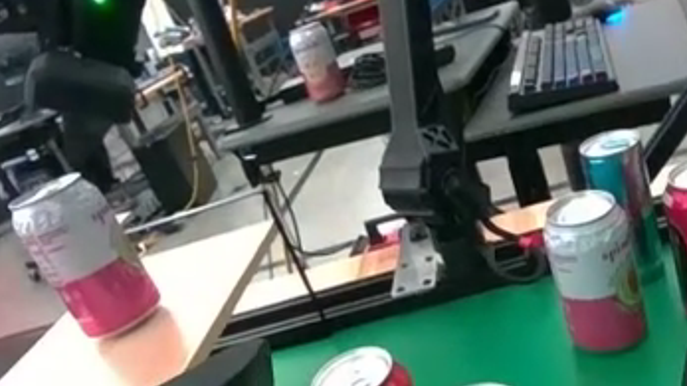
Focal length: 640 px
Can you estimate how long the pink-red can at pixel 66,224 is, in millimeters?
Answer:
Estimated 124 millimeters.
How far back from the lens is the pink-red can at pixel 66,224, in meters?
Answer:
Maybe 0.472 meters.
